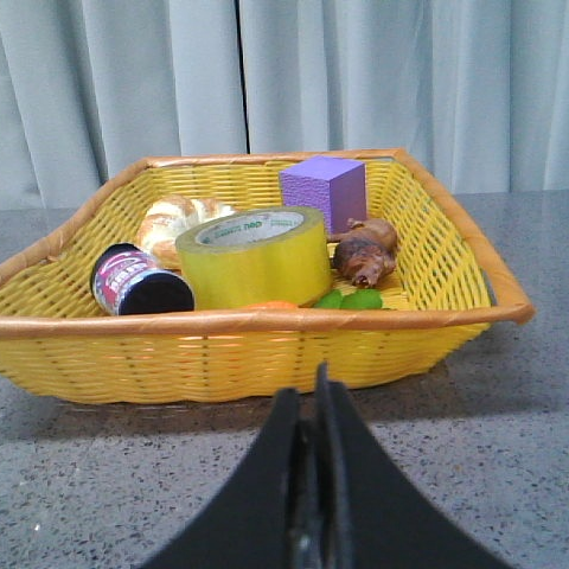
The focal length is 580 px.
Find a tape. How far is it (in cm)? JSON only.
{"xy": [259, 255], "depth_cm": 38.2}
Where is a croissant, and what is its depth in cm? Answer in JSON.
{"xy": [174, 213], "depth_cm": 49.9}
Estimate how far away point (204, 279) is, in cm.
39.4
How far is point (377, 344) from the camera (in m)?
0.277
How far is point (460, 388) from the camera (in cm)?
32.1
